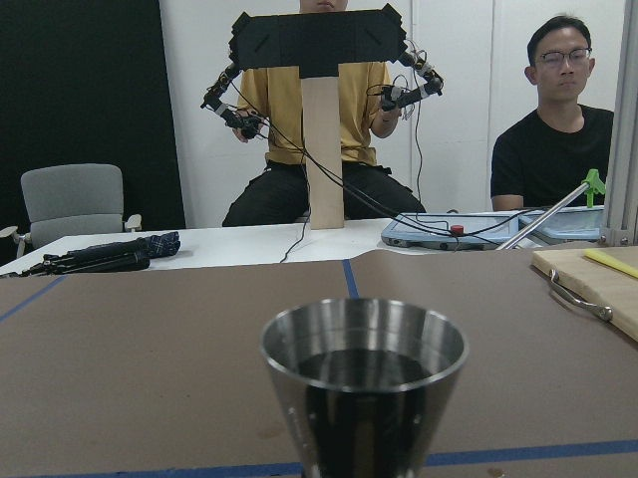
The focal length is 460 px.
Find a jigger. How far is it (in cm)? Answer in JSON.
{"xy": [364, 368], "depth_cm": 12.2}
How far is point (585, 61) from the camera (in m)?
1.403
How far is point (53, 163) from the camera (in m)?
2.289
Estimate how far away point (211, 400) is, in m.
0.351
